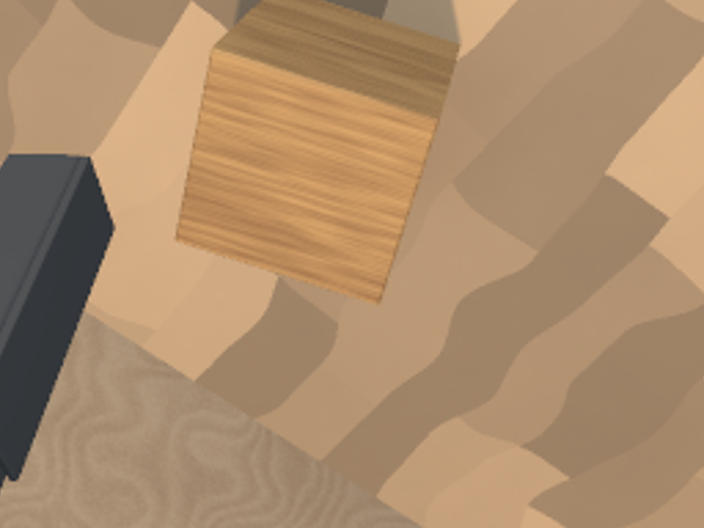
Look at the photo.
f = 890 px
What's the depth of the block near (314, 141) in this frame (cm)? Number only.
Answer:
22.6
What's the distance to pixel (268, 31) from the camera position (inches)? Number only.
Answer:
9.3
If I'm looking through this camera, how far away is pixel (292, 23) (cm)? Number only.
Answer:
24.4
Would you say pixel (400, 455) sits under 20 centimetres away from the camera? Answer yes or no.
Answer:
no
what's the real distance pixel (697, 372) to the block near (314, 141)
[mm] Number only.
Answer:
172
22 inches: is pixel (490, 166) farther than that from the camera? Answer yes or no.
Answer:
no
